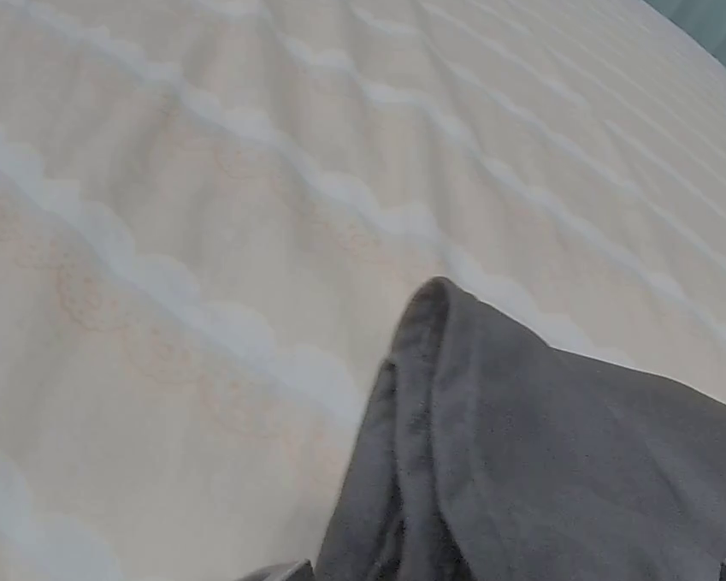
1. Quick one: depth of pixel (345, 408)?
13.6 cm from the camera.
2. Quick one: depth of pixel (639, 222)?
24.0 cm from the camera.
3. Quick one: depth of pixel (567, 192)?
23.2 cm from the camera.
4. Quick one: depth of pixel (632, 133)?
31.5 cm from the camera.
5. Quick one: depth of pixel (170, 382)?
12.9 cm from the camera.
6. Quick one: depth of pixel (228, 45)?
22.8 cm from the camera.
